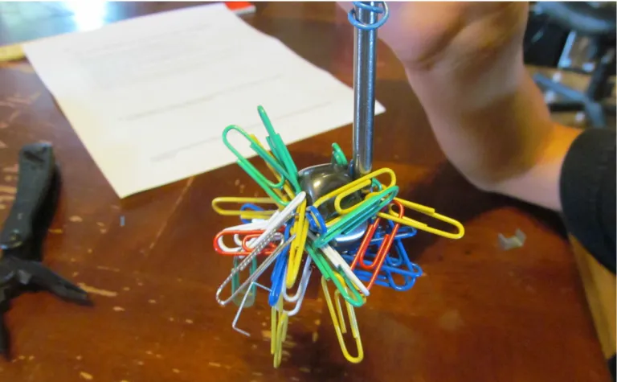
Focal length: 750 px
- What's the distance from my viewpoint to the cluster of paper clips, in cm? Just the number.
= 25.3
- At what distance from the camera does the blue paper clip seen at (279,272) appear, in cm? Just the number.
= 25.8
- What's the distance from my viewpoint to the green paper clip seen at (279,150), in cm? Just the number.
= 26.7
